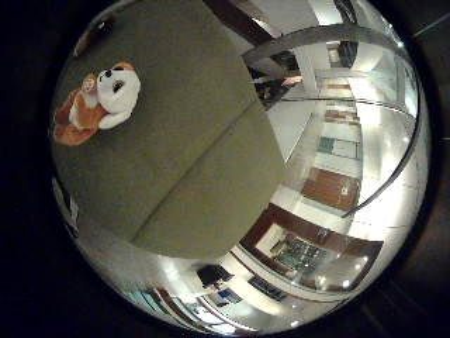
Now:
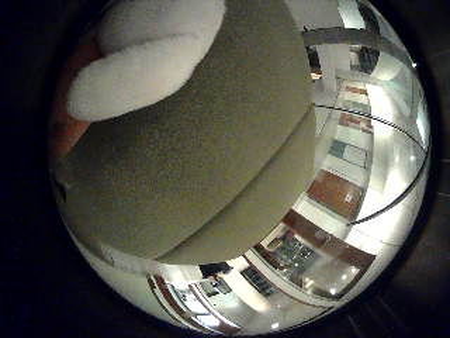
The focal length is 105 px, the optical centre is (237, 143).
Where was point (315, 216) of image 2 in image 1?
[314, 215]
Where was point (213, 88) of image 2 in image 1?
[150, 104]
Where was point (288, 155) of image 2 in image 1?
[231, 146]
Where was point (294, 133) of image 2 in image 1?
[232, 127]
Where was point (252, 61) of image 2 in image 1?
[174, 83]
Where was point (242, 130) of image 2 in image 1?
[171, 125]
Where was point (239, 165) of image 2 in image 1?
[175, 150]
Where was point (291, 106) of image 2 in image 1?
[220, 105]
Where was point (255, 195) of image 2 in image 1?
[200, 179]
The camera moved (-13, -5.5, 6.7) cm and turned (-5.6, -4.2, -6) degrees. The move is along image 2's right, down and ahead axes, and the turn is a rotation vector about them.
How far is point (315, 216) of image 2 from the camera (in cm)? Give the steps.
In image 1: (314, 215)
Lens distortion: too large to triangulate
Depth by eye ≈ 253.9 cm
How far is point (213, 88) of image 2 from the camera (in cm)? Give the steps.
In image 1: (150, 104)
Lens distortion: too large to triangulate
Depth by eye ≈ 10.3 cm
